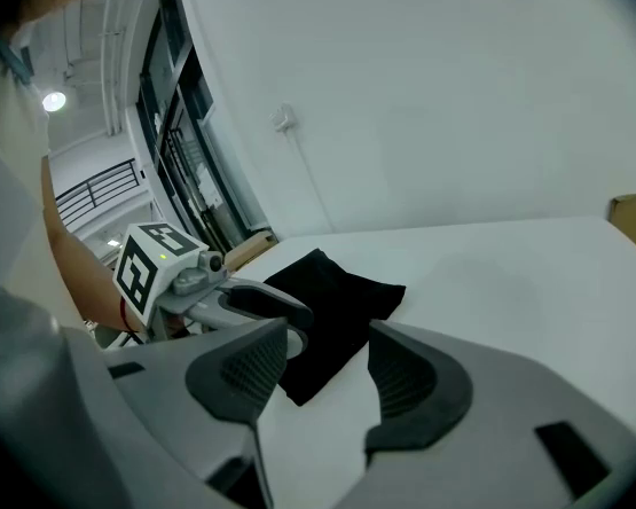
Please determine whether the spot at pixel (481, 177) is closer to the camera than the spot at pixel (187, 308). No
Is it more than 70 cm from the camera to the spot at pixel (328, 132)? No
Estimate how far the spot at pixel (481, 177) lies from the spot at pixel (439, 326) in the physical scene. Measure in centimeters. 44.1 cm
I'd like to know the distance between the spot at pixel (382, 116) and the spot at pixel (433, 166). Measure in centimeters. 21.1 cm
Compare the spot at pixel (439, 326) with the spot at pixel (433, 166): which one is closer to the camera? The spot at pixel (439, 326)
Which sits further from the lens, the spot at pixel (382, 116) or the spot at pixel (332, 198)? The spot at pixel (332, 198)
